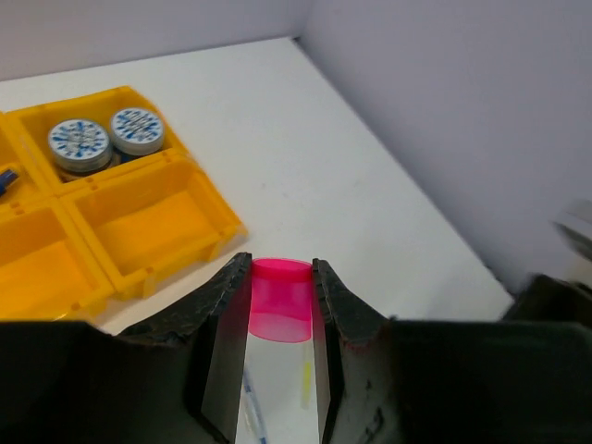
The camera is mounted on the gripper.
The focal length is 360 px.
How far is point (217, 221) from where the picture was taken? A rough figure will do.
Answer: 48 centimetres
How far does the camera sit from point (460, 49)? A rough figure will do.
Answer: 59 centimetres
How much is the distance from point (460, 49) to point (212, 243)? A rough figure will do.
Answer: 51 centimetres
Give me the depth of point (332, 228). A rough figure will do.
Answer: 58 centimetres
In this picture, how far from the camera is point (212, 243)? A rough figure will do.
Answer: 41 centimetres
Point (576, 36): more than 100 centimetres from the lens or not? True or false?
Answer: False
